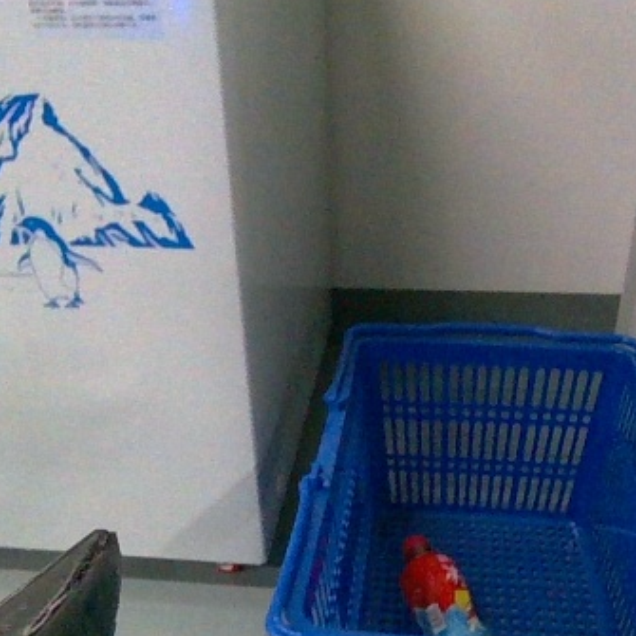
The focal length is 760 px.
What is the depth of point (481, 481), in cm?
89.2
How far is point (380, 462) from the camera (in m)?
0.869
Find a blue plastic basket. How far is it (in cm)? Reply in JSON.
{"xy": [524, 447], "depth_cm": 86.5}
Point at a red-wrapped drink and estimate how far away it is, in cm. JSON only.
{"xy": [435, 591], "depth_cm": 76.3}
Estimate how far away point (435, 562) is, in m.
0.788
